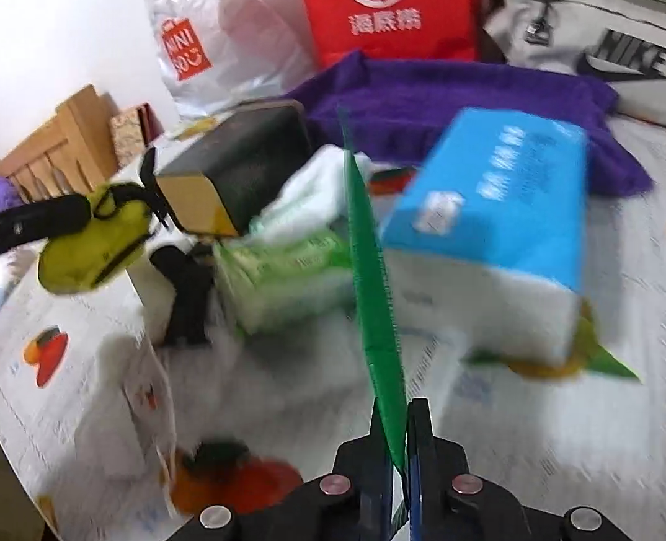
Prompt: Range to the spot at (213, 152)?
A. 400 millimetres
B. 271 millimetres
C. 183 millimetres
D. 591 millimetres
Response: B

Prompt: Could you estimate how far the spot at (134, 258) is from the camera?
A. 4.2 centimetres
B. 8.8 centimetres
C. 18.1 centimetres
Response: C

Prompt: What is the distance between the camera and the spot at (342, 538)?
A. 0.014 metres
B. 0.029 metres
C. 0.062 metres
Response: C

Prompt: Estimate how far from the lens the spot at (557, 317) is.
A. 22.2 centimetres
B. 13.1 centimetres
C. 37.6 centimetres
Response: B

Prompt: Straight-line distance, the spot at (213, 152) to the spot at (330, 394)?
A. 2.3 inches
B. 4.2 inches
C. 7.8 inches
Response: C

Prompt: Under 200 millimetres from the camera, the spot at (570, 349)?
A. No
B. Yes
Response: B

